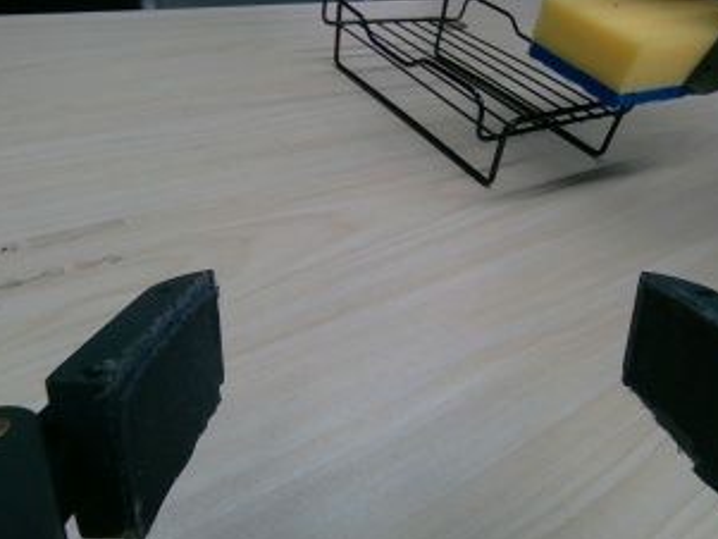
Point column 22, row 110 has a depth from the camera of 33 centimeters.
Measured from the camera, point column 294, row 509 is 16 centimeters away.
From the camera, point column 444, row 153 is more distant than point column 34, row 294 by 12 centimeters.
From where the picture was taken, point column 385, row 184 is about 31 centimeters away.
From point column 466, row 53 to point column 385, row 184 it is 25 centimeters.
As for point column 170, row 213 and point column 466, row 53, the farther away is point column 466, row 53.
